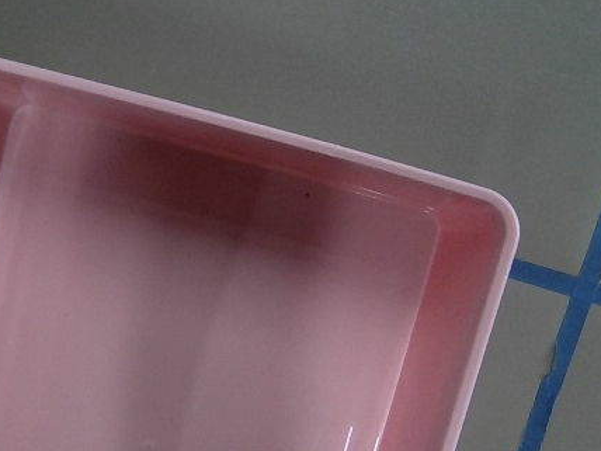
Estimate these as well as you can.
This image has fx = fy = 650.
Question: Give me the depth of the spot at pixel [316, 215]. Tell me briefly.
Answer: That's 0.323 m.

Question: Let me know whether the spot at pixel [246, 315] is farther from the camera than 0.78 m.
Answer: no

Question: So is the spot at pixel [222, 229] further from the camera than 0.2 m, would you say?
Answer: yes

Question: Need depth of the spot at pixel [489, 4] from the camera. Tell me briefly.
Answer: Somewhere near 0.316 m.

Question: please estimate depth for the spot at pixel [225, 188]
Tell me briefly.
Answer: About 0.326 m from the camera.

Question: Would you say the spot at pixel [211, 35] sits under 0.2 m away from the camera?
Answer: no

